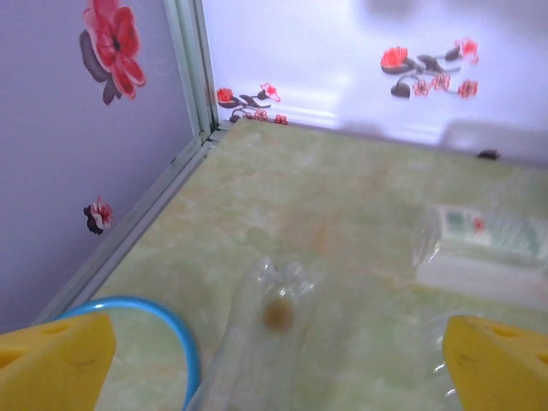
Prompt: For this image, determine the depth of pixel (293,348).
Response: 0.259 metres

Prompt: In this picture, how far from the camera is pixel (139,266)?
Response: 0.318 metres

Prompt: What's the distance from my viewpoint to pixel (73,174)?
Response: 0.338 metres

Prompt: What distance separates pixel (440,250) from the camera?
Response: 0.262 metres

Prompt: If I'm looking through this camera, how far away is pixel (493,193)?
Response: 0.379 metres

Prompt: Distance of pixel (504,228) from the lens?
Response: 0.254 metres

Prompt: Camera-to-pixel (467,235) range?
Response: 0.249 metres

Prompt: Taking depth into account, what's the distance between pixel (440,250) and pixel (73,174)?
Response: 0.348 metres

